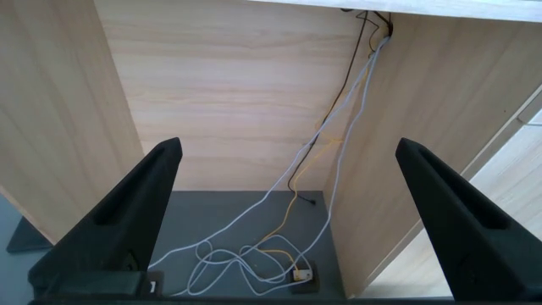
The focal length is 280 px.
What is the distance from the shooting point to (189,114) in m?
0.941

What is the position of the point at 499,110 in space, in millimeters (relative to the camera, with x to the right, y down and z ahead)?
(349, -82, 446)

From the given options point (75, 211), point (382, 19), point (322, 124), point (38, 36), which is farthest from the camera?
point (322, 124)

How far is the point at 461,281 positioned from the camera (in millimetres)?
91

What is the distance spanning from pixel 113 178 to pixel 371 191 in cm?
73.7

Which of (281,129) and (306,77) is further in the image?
(281,129)

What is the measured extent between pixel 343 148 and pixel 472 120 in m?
0.565

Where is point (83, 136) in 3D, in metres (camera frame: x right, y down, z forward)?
(-0.431, -0.061, 0.658)

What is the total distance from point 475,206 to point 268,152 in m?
0.998

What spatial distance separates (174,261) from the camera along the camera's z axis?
3.410 ft

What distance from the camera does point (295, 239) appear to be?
112.4 cm

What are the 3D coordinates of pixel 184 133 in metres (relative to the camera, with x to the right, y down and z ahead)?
(-0.304, -0.103, 0.998)

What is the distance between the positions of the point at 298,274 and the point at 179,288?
418 millimetres

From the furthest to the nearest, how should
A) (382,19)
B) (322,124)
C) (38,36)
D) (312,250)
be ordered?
1. (312,250)
2. (322,124)
3. (382,19)
4. (38,36)

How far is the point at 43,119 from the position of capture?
0.532 m

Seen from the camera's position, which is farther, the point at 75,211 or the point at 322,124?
the point at 322,124

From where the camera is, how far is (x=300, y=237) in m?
1.130

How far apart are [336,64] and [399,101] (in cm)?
22.9

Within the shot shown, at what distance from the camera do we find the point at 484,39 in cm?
47.7

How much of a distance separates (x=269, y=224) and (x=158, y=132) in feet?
1.776

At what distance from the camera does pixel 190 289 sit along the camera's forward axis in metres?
0.997

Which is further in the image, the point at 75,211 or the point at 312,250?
the point at 312,250

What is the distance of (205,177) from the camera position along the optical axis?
116.6 cm
